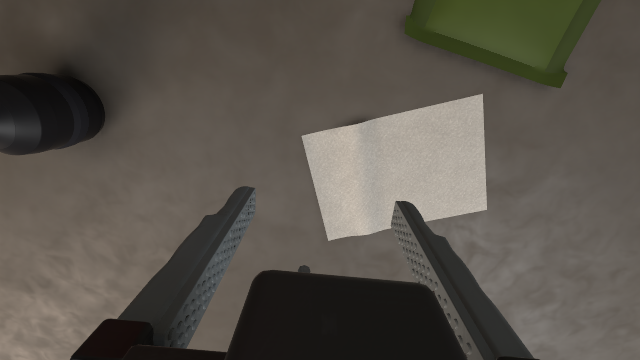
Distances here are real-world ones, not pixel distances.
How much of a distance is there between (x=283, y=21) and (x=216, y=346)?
1.508ft

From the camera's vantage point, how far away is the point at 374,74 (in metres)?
0.30

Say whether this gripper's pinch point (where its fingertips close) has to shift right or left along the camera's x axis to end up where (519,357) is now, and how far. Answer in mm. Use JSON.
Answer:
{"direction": "right", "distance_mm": 48}

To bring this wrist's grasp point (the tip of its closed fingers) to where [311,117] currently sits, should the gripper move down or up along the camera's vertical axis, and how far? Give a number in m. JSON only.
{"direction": "up", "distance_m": 0.085}

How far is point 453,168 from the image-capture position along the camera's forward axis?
0.33 m

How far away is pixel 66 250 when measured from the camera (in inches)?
14.98

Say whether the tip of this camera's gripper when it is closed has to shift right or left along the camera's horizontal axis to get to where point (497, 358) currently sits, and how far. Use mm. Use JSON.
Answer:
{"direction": "right", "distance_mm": 43}

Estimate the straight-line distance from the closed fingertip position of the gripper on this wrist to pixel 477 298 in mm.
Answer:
92

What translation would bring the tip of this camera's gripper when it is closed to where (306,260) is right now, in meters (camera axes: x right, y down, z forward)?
(-0.021, 0.092, 0.211)

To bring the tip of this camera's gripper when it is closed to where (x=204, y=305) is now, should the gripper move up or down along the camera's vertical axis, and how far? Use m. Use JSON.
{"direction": "down", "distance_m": 0.027}

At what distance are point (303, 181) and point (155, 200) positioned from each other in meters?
0.19

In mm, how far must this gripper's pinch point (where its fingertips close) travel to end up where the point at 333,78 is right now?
179

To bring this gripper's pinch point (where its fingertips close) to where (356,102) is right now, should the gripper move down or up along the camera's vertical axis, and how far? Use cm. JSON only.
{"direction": "up", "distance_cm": 9.9}

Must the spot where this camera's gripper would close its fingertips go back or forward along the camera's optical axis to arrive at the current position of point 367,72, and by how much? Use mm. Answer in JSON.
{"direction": "forward", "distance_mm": 128}

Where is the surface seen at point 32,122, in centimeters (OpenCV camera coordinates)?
(-24.3, -4.9, 24.0)

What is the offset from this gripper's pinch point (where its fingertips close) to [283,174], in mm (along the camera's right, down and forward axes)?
(-46, -22, 169)

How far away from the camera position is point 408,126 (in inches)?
12.36

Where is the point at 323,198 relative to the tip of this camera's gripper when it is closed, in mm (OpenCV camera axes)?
(2, 7, 178)

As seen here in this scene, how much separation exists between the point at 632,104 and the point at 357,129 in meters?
0.29

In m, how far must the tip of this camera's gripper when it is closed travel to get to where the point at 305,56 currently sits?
0.19
